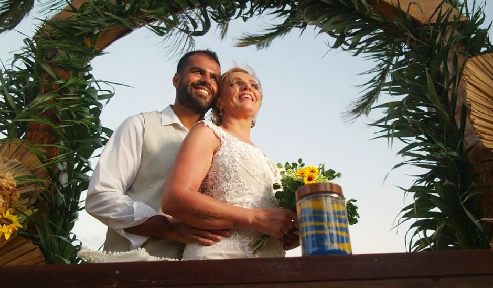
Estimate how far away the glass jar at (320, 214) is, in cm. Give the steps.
Edge pixels: (324, 182), (324, 255)
Physical size ≈ 20.3 cm
Size in pixels = 255 − 182 = 73 px
Focal length ≈ 590 px
Distance from the camera = focal length × physical size ÷ size in pixels = 590 × 20.3 ÷ 73 = 164.1 cm
